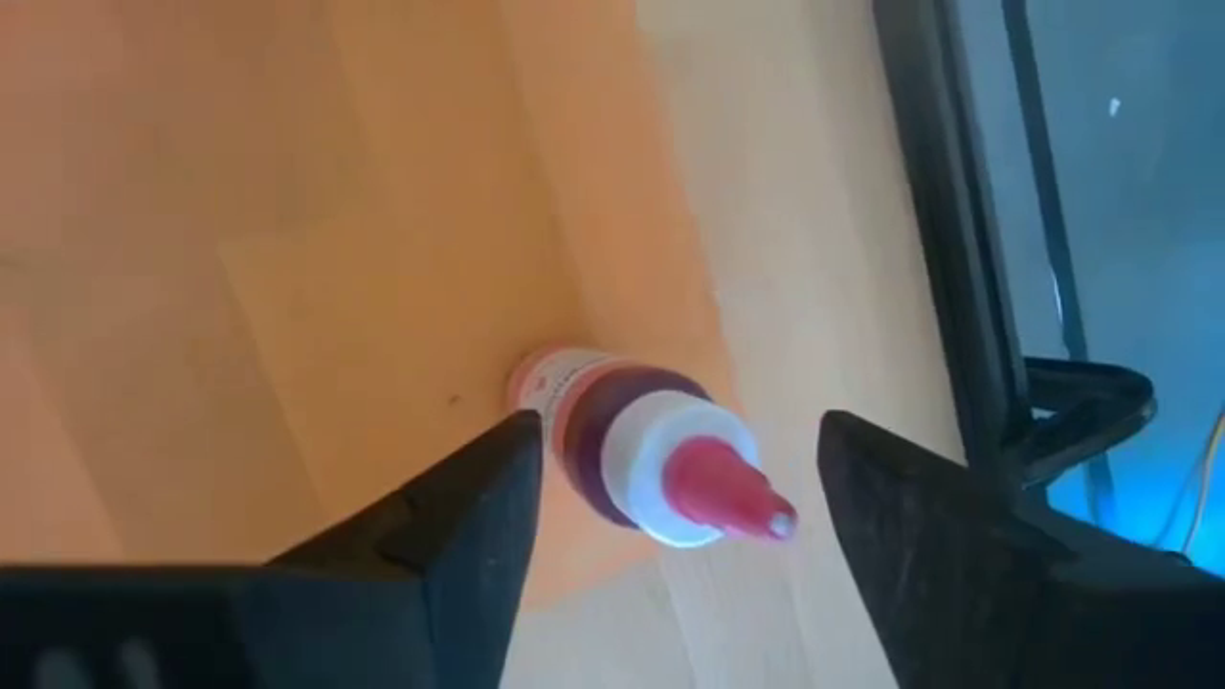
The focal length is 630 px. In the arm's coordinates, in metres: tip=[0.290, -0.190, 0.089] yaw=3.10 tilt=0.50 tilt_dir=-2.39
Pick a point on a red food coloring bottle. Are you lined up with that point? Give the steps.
Red food coloring bottle: pixel (642, 456)
Where the gripper would land: (657, 445)
Error right in the picture ≈ -0.002 m
Error up in the picture ≈ -0.002 m
Picture right, in the arm's axes = (cos(yaw), sin(yaw)) = (cos(3.10), sin(3.10)) = (-0.999, 0.042)
Picture up, in the arm's axes = (-sin(yaw), cos(yaw)) = (-0.042, -0.999)
Move = error right × picture right + error up × picture up = -0.002 × (-0.999, 0.042) + (-0.002) × (-0.042, -0.999) = (0.002, 0.002) m
Goal = tip + move = (0.290, -0.190) + (0.002, 0.002) = (0.292, -0.188) m
Length of the move = √(0.002² + 0.002²) = 0.003 m
Lined up (within 0.02 m)? 0.003 < 0.02, so yes
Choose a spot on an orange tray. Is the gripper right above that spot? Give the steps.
Orange tray: pixel (230, 192)
Where the gripper would land: (657, 445)
Error right in the picture ≈ -0.086 m
Error up in the picture ≈ 0.058 m
Picture right, in the arm's axes = (cos(yaw), sin(yaw)) = (cos(3.10), sin(3.10)) = (-0.999, 0.042)
Picture up, in the arm's axes = (-sin(yaw), cos(yaw)) = (-0.042, -0.999)
Move = error right × picture right + error up × picture up = -0.086 × (-0.999, 0.042) + 0.058 × (-0.042, -0.999) = (0.083, -0.062) m
Goal = tip + move = (0.290, -0.190) + (0.083, -0.062) = (0.373, -0.252) m
Length of the move = √(0.083² + (-0.062)²) = 0.104 m
Lined up (within 0.02 m)? 0.104 ≥ 0.02, so no
